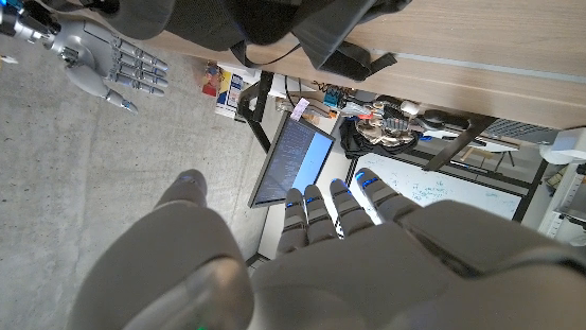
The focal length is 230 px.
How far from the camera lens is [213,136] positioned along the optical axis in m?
1.515

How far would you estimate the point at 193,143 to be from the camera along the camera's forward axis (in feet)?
4.488

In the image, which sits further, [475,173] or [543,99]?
[475,173]

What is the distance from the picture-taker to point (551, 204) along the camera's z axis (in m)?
1.871

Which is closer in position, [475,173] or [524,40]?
[524,40]

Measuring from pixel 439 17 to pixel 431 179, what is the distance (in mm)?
1959

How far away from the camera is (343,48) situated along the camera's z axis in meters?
0.456

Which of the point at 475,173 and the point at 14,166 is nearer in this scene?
the point at 14,166

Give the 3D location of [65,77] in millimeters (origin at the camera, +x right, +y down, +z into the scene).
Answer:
(-763, -267, 751)

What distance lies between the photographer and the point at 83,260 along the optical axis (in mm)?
932

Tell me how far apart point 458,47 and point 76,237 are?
4.297 feet

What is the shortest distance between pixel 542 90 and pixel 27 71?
4.048 feet

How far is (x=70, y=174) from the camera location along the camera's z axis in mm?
819

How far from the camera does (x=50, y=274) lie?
2.716 feet

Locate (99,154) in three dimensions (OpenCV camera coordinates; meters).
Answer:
(-0.783, -0.039, 0.897)

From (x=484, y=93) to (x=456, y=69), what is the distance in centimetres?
12.1

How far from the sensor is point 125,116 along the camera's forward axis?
960 mm
